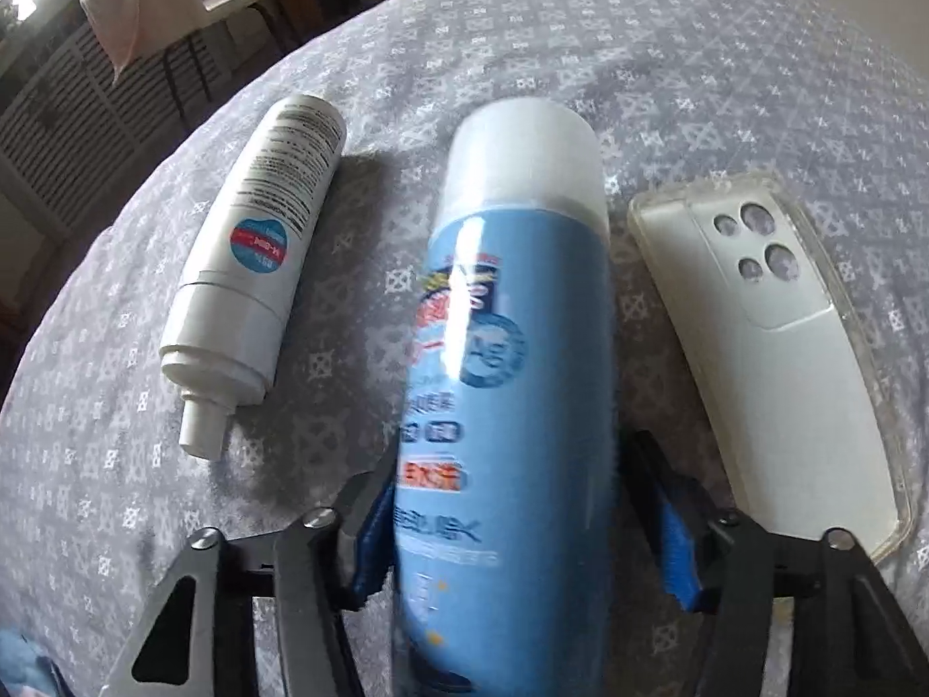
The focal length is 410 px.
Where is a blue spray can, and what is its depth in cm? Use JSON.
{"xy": [504, 498], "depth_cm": 7.3}
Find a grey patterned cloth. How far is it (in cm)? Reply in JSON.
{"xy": [698, 66], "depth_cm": 19.7}
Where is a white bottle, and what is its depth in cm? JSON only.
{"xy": [231, 306], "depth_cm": 10.5}
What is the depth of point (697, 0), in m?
0.25
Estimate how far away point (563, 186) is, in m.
0.10
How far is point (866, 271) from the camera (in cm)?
13.6
